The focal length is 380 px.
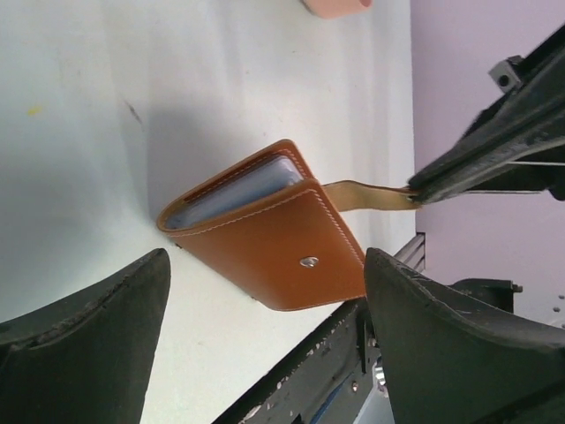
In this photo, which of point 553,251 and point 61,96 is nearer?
point 61,96

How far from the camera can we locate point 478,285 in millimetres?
439

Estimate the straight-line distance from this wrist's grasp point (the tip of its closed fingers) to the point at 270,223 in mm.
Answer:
19

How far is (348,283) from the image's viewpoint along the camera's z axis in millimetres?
204

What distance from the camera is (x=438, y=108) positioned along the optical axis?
2.359ft

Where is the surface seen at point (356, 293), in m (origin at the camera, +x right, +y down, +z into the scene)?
(0.041, 0.045, 0.211)

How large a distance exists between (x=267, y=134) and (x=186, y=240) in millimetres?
117

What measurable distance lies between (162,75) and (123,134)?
0.039 metres

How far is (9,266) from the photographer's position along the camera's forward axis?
0.122 metres

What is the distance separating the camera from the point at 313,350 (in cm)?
32.4

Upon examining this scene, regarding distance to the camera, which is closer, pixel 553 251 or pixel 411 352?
pixel 411 352

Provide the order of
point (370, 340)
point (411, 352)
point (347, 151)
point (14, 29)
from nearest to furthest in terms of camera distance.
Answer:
point (411, 352), point (14, 29), point (347, 151), point (370, 340)

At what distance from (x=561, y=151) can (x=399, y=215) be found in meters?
0.426

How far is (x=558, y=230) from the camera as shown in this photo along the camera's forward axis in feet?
2.159

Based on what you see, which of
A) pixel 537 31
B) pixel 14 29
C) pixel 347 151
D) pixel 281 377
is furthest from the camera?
pixel 537 31

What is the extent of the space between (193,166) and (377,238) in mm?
343

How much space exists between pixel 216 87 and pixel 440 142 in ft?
2.023

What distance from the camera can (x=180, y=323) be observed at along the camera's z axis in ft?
0.624

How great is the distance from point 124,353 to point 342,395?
324 millimetres

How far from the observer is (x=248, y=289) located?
21.0 centimetres

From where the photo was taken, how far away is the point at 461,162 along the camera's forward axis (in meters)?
0.156

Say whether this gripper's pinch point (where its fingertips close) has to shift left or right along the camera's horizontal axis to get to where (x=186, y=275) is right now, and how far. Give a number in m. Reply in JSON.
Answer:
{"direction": "left", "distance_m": 0.043}

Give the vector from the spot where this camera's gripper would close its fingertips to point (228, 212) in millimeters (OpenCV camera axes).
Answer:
(-16, -18, 10)

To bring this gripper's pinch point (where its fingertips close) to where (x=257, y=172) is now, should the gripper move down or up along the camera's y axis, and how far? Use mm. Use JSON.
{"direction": "up", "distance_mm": 35}

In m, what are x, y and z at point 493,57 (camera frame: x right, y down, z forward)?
(0.366, -0.267, 0.664)

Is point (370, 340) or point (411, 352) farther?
point (370, 340)

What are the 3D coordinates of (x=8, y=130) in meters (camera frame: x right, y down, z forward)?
(-0.091, -0.027, 0.121)
